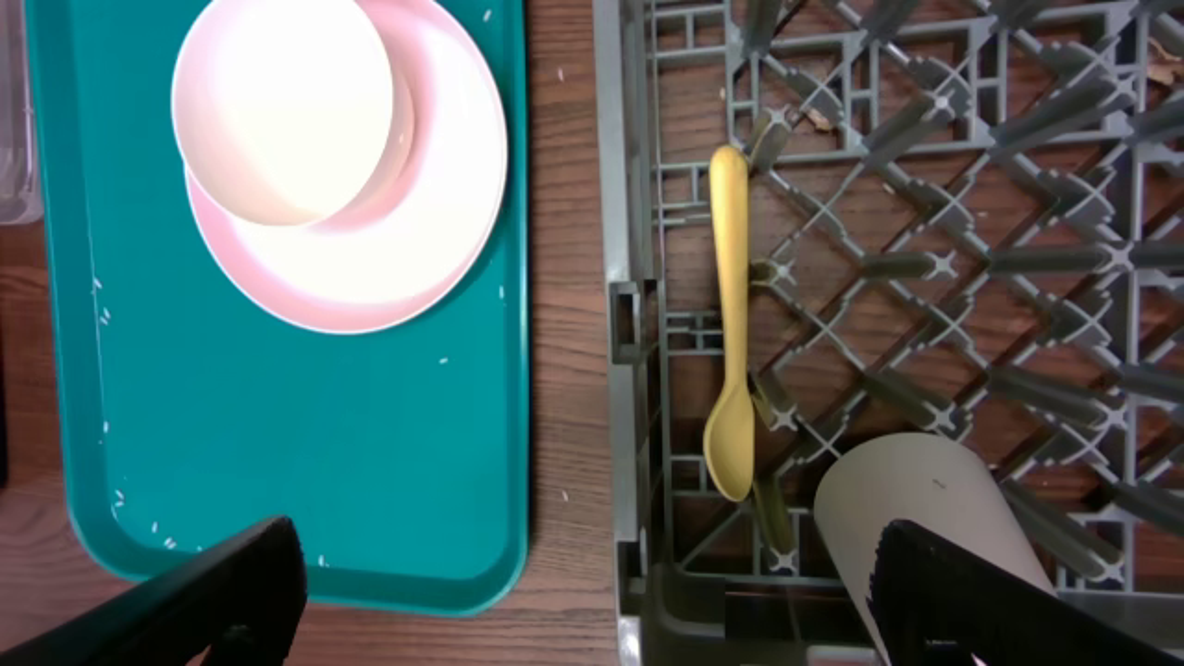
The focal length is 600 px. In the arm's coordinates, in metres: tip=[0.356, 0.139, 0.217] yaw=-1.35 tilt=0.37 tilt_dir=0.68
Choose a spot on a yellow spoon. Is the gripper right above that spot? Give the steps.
Yellow spoon: pixel (729, 435)
Going straight down, the gripper lands at: (646, 389)
Offset right in the picture ≈ 0.033 m
Offset up in the picture ≈ -0.027 m
Picture right, in the arm's axes = (cos(yaw), sin(yaw)) = (cos(-1.35), sin(-1.35)) = (0.219, -0.976)
Picture up, in the arm's axes = (-sin(yaw), cos(yaw)) = (0.976, 0.219)
Move = offset right * picture right + offset up * picture up = 0.033 * (0.219, -0.976) + (-0.027) * (0.976, 0.219) = (-0.019, -0.038) m
Goal = tip + move = (0.356, 0.139) + (-0.019, -0.038) = (0.337, 0.101) m
Length of the move = sqrt((-0.019)^2 + (-0.038)^2) = 0.042 m
Lined up (within 0.02 m)? 0.042 >= 0.02, so no
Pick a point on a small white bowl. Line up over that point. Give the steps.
Small white bowl: pixel (289, 91)
Going straight down, the gripper lands at: (646, 389)
Offset right in the picture ≈ -0.207 m
Offset up in the picture ≈ 0.142 m
Picture right, in the arm's axes = (cos(yaw), sin(yaw)) = (cos(-1.35), sin(-1.35)) = (0.219, -0.976)
Picture up, in the arm's axes = (-sin(yaw), cos(yaw)) = (0.976, 0.219)
Move = offset right * picture right + offset up * picture up = -0.207 * (0.219, -0.976) + 0.142 * (0.976, 0.219) = (0.093, 0.233) m
Goal = tip + move = (0.356, 0.139) + (0.093, 0.233) = (0.449, 0.372) m
Length of the move = sqrt(0.093^2 + 0.233^2) = 0.251 m
Lined up to begin with (within 0.02 m)? 0.251 >= 0.02, so no
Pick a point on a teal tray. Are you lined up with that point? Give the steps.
Teal tray: pixel (245, 419)
Going straight down, the gripper lands at: (646, 389)
Offset right in the picture ≈ -0.249 m
Offset up in the picture ≈ -0.047 m
Picture right, in the arm's axes = (cos(yaw), sin(yaw)) = (cos(-1.35), sin(-1.35)) = (0.219, -0.976)
Picture up, in the arm's axes = (-sin(yaw), cos(yaw)) = (0.976, 0.219)
Move = offset right * picture right + offset up * picture up = -0.249 * (0.219, -0.976) + (-0.047) * (0.976, 0.219) = (-0.100, 0.233) m
Goal = tip + move = (0.356, 0.139) + (-0.100, 0.233) = (0.256, 0.372) m
Length of the move = sqrt((-0.100)^2 + 0.233^2) = 0.254 m
Lined up (within 0.02 m)? 0.254 >= 0.02, so no
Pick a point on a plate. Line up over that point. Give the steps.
Plate: pixel (346, 274)
Going straight down, the gripper lands at: (646, 389)
Offset right in the picture ≈ -0.175 m
Offset up in the picture ≈ 0.040 m
Picture right, in the arm's axes = (cos(yaw), sin(yaw)) = (cos(-1.35), sin(-1.35)) = (0.219, -0.976)
Picture up, in the arm's axes = (-sin(yaw), cos(yaw)) = (0.976, 0.219)
Move = offset right * picture right + offset up * picture up = -0.175 * (0.219, -0.976) + 0.040 * (0.976, 0.219) = (0.001, 0.180) m
Goal = tip + move = (0.356, 0.139) + (0.001, 0.180) = (0.357, 0.319) m
Length of the move = sqrt(0.001^2 + 0.180^2) = 0.180 m
Lined up to begin with (within 0.02 m)? 0.180 >= 0.02, so no
